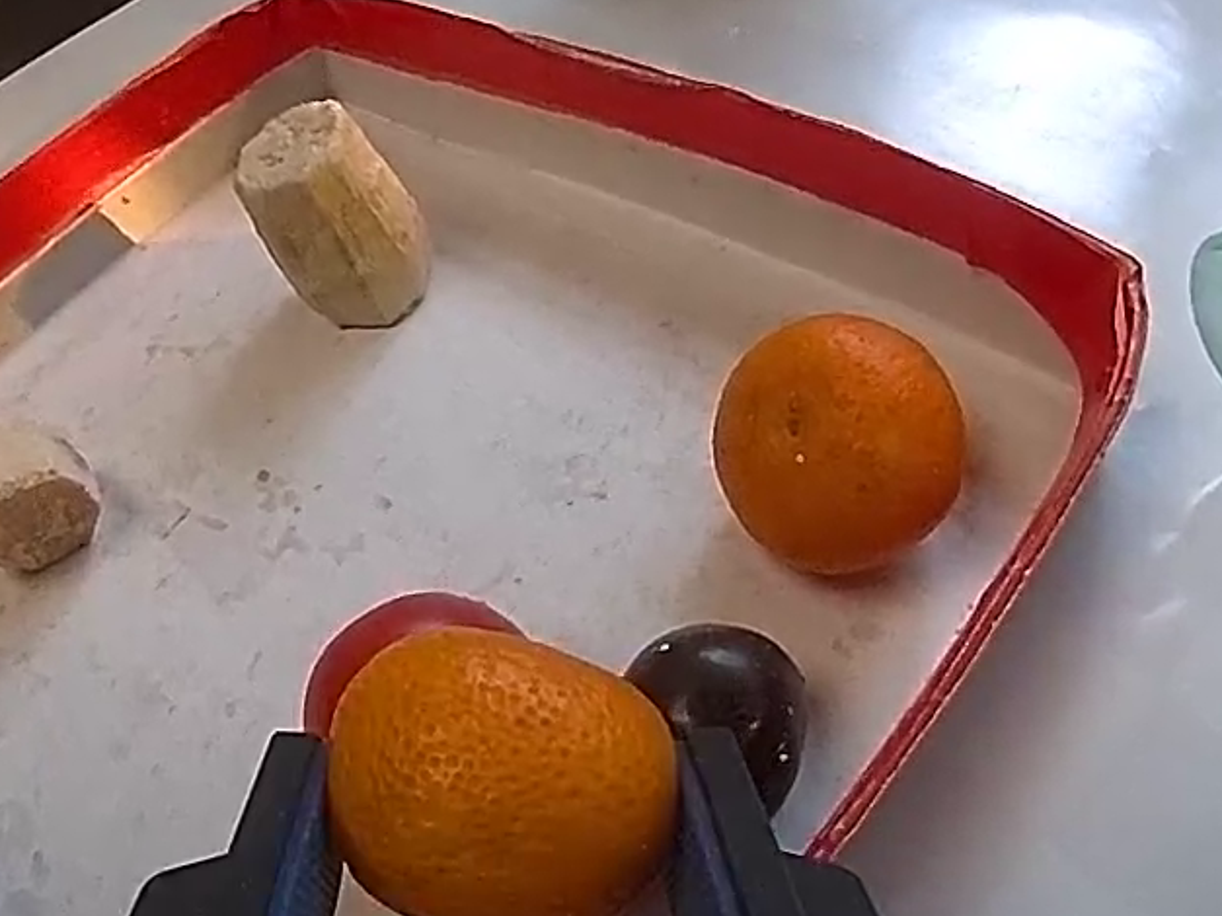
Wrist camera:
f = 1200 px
<question>If this photo were rotated 180 degrees, which would then sit nearer the top edge, the dark plum or the loose orange at pixel (x=839, y=445)?</question>
<answer>the dark plum</answer>
<question>For a loop over y counting up from 0 in top-left-origin pixel coordinates, which is reached first, the loose orange at pixel (x=839, y=445) or the dark plum?</question>
<answer>the loose orange</answer>
